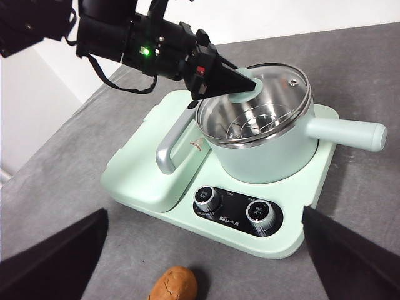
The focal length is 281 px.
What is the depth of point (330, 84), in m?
0.55
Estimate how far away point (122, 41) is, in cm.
30.3
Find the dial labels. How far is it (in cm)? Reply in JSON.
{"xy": [229, 219], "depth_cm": 37.8}
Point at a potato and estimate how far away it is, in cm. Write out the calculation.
Location: (173, 284)
Opposite edges: (156, 282), (197, 282)
Apparent size = 197 - 156 = 41 px
Real size: about 5.4 cm
Depth = focal length * real size / apparent size = 281 * 5.4 / 41 = 37.0 cm
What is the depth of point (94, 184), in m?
0.64
